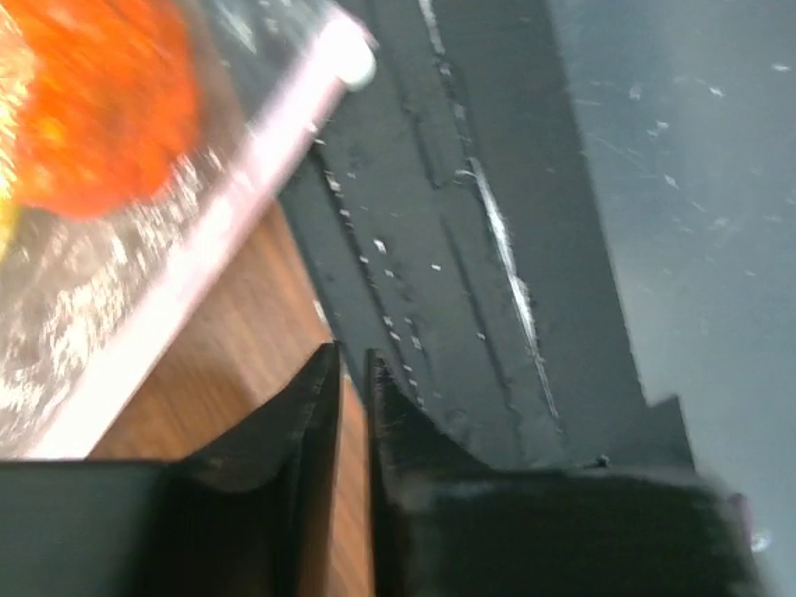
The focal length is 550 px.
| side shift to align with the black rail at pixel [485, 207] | 5 cm to the right |
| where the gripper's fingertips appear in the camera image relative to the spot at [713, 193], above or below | below |
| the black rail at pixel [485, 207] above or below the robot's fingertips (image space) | above |
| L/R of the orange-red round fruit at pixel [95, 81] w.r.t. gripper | left |
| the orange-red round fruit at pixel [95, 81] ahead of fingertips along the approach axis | 9 cm |
